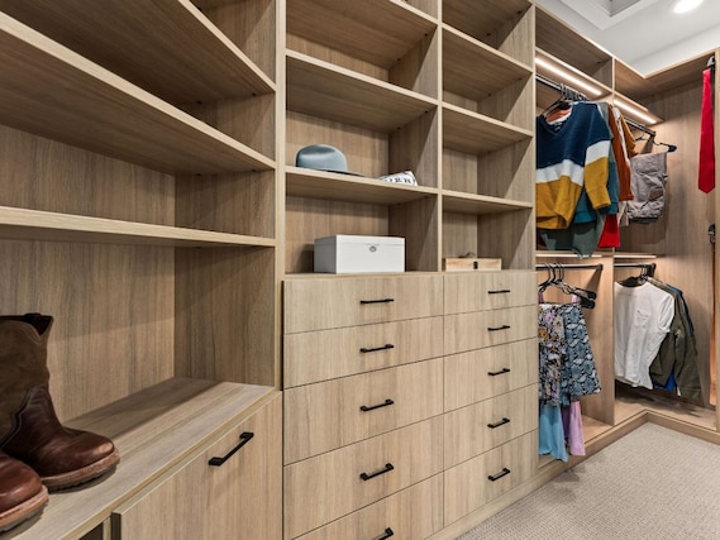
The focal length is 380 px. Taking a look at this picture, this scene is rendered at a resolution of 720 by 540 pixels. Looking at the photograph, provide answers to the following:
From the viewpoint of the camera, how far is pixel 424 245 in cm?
162

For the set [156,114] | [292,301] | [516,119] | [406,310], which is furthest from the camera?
[516,119]

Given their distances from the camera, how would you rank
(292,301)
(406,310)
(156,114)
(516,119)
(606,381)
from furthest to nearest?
(606,381)
(516,119)
(406,310)
(292,301)
(156,114)

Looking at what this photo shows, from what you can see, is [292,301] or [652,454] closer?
[292,301]

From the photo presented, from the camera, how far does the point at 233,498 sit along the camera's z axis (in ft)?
2.90

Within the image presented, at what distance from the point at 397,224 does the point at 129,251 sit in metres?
1.09

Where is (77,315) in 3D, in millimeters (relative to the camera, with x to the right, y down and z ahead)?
(-694, 112, 966)

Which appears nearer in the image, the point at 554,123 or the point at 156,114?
the point at 156,114

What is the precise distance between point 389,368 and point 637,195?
2374 millimetres

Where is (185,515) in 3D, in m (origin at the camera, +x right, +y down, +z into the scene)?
(-0.32, 0.46, 0.72)

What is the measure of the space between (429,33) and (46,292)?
5.29 ft

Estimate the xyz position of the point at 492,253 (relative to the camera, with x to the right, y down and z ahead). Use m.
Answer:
(0.74, -0.09, 2.08)

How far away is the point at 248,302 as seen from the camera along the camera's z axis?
1.19 metres

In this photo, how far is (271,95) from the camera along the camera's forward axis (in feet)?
3.85

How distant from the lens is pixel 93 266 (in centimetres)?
100

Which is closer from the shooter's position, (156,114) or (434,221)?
(156,114)

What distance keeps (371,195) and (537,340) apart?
112 centimetres

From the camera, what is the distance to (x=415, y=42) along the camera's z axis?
5.42 ft

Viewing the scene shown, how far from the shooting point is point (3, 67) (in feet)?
1.85

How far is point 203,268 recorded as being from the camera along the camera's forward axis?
123 cm

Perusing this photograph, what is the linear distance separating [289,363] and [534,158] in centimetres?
158

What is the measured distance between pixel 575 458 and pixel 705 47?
9.73 feet

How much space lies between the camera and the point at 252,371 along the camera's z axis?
1.17 m
